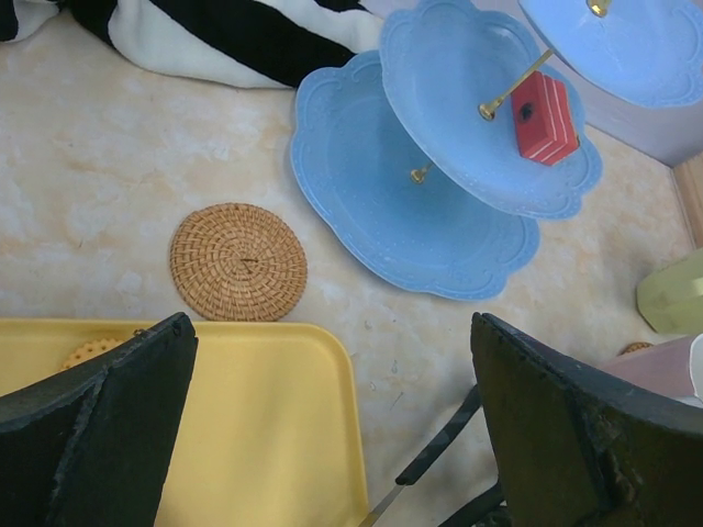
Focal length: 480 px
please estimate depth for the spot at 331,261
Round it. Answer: 15 inches
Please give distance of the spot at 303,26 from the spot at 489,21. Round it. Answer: 6 inches
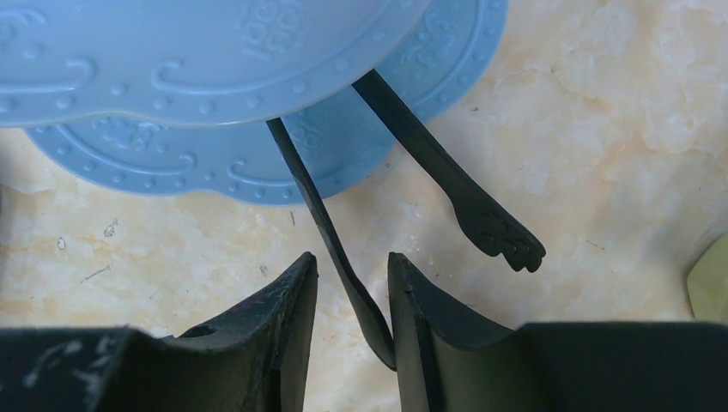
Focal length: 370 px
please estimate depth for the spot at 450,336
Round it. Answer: 3 inches
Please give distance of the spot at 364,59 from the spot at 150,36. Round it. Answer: 2 inches
